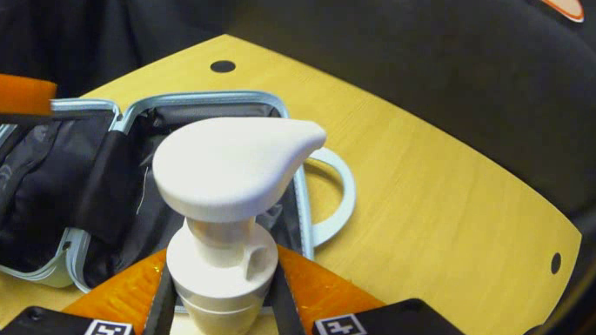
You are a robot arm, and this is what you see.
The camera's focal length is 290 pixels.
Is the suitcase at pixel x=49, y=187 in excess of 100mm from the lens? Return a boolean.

true

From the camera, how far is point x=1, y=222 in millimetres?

194

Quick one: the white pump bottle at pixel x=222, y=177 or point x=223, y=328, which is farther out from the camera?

point x=223, y=328

